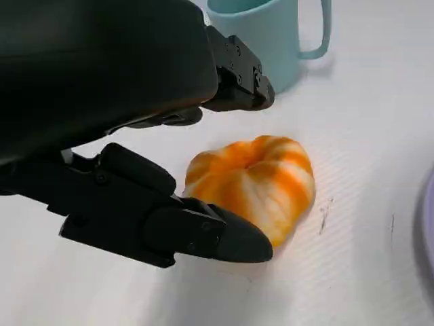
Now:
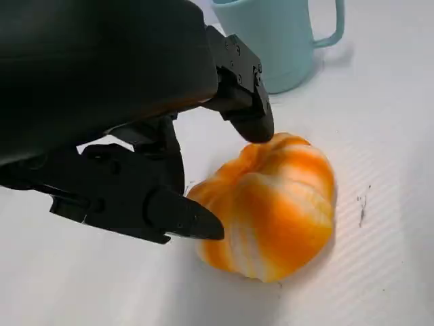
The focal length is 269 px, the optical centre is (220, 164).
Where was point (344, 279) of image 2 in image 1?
[301, 279]
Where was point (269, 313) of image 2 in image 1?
[238, 303]
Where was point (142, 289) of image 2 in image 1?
[127, 275]
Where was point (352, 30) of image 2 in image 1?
[337, 39]
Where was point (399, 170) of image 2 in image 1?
[358, 188]
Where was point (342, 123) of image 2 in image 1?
[316, 136]
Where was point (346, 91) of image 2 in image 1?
[324, 103]
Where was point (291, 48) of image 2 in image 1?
[279, 59]
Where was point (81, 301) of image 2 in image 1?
[69, 281]
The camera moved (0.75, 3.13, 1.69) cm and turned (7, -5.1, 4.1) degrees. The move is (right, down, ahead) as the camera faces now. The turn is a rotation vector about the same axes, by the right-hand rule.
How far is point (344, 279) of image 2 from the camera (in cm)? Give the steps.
In image 1: (301, 279)
Lens distortion: small
With the camera's turn undone = (301, 279) rotated by (-7, 5.1, -4.1) degrees = (344, 317)
Shift in y = 317 − 279 = 38 px
Pixels from centre = 317 − 164 = 153 px
Depth = (focal length × move down − pixels from centre × move ahead) / shift = (269 × 3.13 − 153 × 1.69) / 38 = (841.97 − 258.57) / 38 = 583.4 / 38 = 15.4 cm
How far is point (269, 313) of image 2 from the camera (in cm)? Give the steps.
In image 1: (238, 303)
Lens distortion: small
With the camera's turn undone = (238, 303) rotated by (-7, 5.1, -4.1) degrees = (277, 347)
Shift in y = 347 − 313 = 34 px
Pixels from centre = 347 − 164 = 183 px
Depth = (focal length × move down − pixels from centre × move ahead) / shift = (269 × 3.13 − 183 × 1.69) / 34 = (841.97 − 309.27) / 34 = 532.7 / 34 = 15.7 cm
